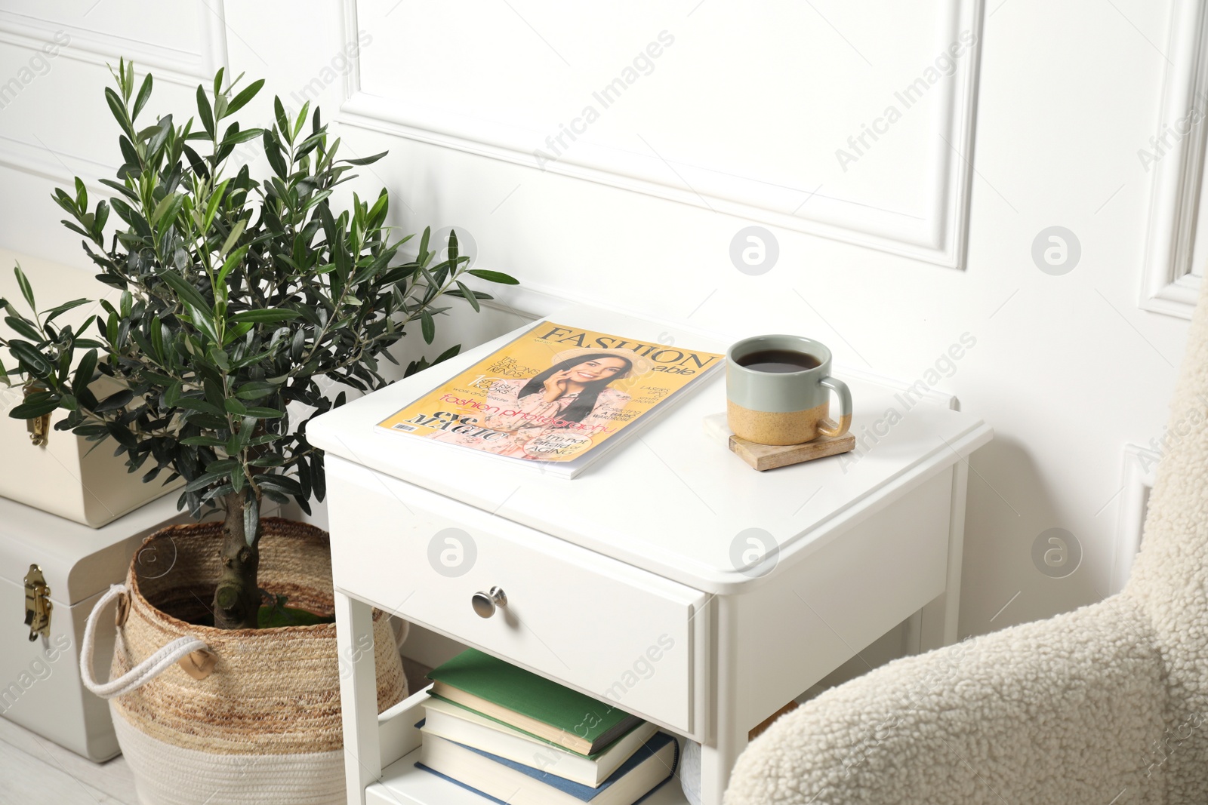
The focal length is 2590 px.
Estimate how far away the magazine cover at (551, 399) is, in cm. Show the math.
Endpoints: (378, 425), (723, 358)
Physical span ≈ 31.5 cm
Span in pixels = sqrt((723 - 378)^2 + (425 - 358)^2) = 351 px
Distance = focal length * physical span / span in pixels = 2590 * 31.5 / 351 = 232.4 cm
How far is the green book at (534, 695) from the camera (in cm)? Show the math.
Endpoints: (440, 665), (618, 738)
Physical span ≈ 17.3 cm
Span in pixels = sqrt((618 - 440)^2 + (738 - 665)^2) = 192 px
Distance = focal length * physical span / span in pixels = 2590 * 17.3 / 192 = 233.4 cm
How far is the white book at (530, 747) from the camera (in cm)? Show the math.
Endpoints: (421, 705), (655, 734)
Physical span ≈ 21.1 cm
Span in pixels = sqrt((655 - 421)^2 + (734 - 705)^2) = 236 px
Distance = focal length * physical span / span in pixels = 2590 * 21.1 / 236 = 231.6 cm
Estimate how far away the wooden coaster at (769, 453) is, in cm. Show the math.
Endpoints: (703, 424), (853, 449)
Physical span ≈ 12.9 cm
Span in pixels = sqrt((853 - 703)^2 + (449 - 424)^2) = 152 px
Distance = focal length * physical span / span in pixels = 2590 * 12.9 / 152 = 219.8 cm
